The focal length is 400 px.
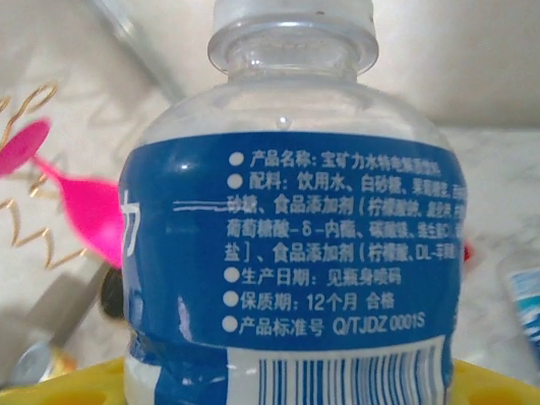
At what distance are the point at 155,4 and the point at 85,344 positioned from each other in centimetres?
56.1

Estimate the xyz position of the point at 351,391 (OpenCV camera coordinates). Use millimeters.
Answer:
(10, 23, 48)

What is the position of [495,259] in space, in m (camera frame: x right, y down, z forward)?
(0.246, 0.063, 0.425)

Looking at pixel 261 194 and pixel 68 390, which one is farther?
pixel 68 390

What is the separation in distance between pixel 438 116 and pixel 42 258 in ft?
2.23

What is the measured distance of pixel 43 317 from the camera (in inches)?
27.26

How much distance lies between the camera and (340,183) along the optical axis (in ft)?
0.16

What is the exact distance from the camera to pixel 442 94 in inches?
21.59

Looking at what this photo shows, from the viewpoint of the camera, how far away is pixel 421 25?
0.48m

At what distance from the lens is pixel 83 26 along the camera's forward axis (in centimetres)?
69.3

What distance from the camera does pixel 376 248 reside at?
49 millimetres

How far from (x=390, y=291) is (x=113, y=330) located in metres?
0.66

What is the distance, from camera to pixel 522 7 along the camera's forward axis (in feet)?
1.35

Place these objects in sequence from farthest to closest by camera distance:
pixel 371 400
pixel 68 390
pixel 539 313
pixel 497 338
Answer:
pixel 497 338, pixel 539 313, pixel 68 390, pixel 371 400

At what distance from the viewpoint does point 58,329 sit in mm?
717

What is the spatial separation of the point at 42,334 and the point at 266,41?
786 millimetres

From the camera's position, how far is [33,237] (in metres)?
0.67

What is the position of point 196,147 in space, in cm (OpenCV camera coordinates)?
(-1.0, -0.7, 5.4)

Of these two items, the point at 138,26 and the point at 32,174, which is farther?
the point at 138,26

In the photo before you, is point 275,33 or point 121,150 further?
point 121,150

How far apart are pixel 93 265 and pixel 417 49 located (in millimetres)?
658

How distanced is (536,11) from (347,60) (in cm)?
46.7

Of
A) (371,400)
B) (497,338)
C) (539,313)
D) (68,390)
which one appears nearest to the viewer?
(371,400)
